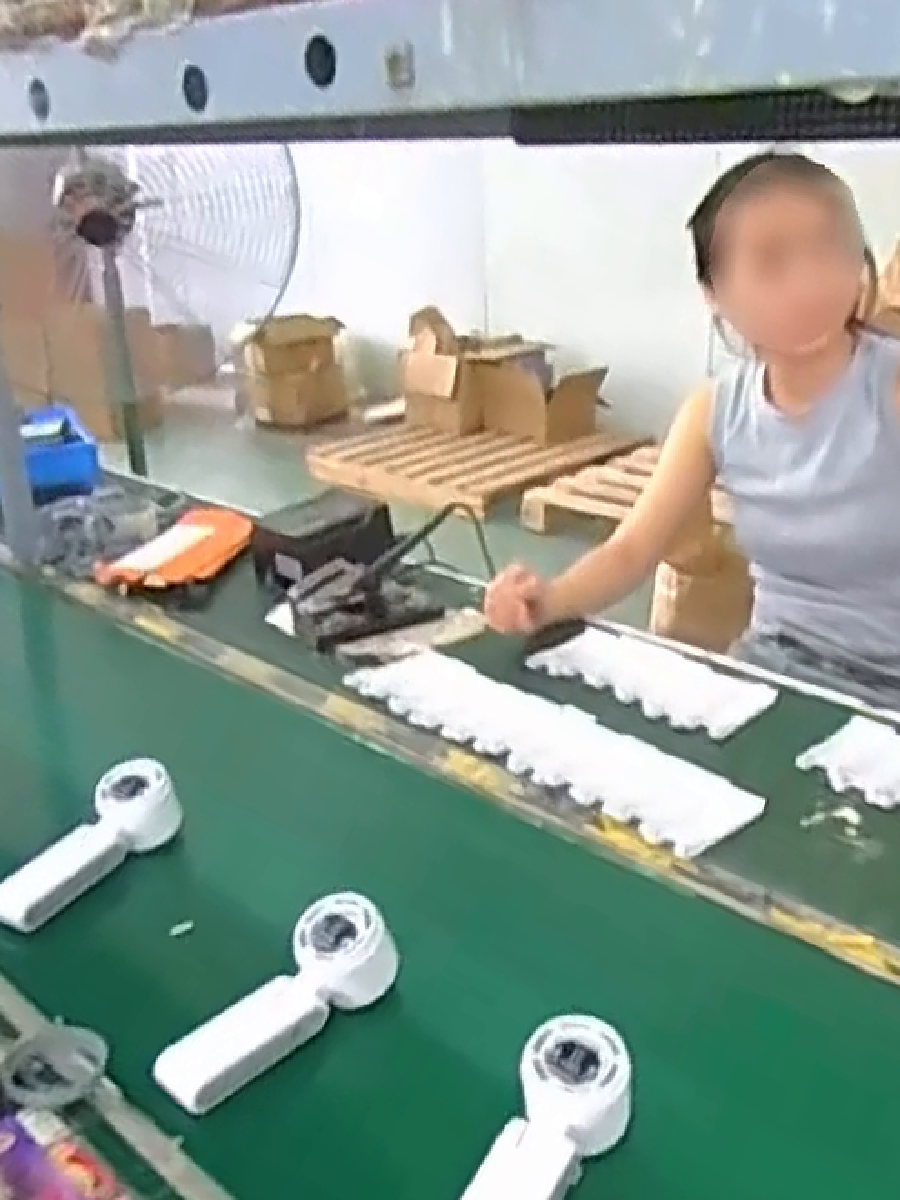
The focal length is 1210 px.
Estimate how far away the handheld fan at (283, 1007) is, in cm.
74.9
